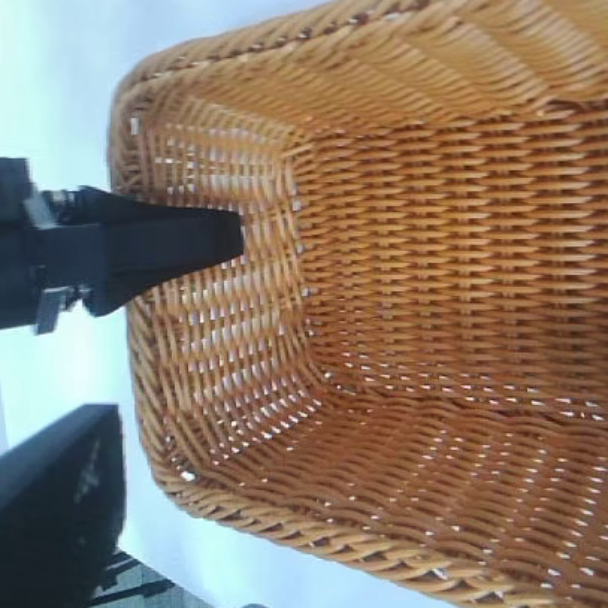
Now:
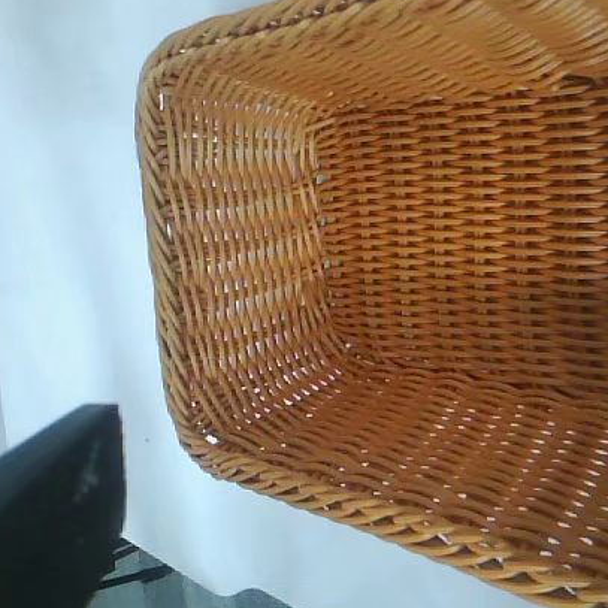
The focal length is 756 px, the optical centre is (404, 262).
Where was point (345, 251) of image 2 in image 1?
[325, 279]
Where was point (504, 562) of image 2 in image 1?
[503, 596]
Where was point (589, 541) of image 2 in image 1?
[590, 571]
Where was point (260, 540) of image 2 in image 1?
[233, 580]
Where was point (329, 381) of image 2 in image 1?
[309, 413]
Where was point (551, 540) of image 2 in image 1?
[552, 571]
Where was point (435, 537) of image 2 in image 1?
[430, 571]
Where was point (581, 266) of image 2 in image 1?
[570, 290]
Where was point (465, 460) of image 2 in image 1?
[456, 491]
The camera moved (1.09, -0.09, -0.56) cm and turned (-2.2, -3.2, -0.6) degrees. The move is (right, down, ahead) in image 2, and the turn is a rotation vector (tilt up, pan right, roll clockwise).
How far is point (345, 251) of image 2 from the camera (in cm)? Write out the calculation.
Same point in image 1: (325, 279)
Lens distortion: small
Corrected for the turn = (325, 279) rotated by (2.2, 3.2, 0.6) degrees = (367, 249)
Disparity in x = 367 - 345 = 22 px
Pixels from centre = 367 - 404 = -37 px
Depth = (focal length * move right - pixels from centre * move ahead) / disparity = (756 * 1.09 - (-37) * (-0.56)) / 22 = (824.04 - 20.72) / 22 = 803.32 / 22 = 36.5 cm
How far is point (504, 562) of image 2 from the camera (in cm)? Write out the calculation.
Same point in image 1: (503, 596)
Lens distortion: small
Corrected for the turn = (503, 596) rotated by (2.2, 3.2, 0.6) degrees = (541, 566)
Disparity in x = 541 - 504 = 37 px
Pixels from centre = 541 - 404 = 137 px
Depth = (focal length * move right - pixels from centre * move ahead) / disparity = (756 * 1.09 - 137 * (-0.56)) / 37 = (824.04 - (-76.72)) / 37 = 900.76 / 37 = 24.3 cm
